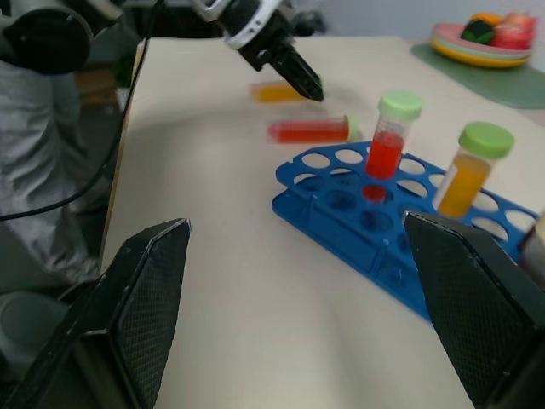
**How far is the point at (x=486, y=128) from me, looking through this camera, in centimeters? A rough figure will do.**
24cm.

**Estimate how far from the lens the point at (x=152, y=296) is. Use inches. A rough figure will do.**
3in.

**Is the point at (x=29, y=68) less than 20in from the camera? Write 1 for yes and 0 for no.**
1

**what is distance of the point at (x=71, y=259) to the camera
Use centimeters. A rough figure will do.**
106cm.

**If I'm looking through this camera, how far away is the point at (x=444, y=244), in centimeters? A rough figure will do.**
8cm.

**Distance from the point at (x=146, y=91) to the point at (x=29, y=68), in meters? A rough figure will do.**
0.22m.

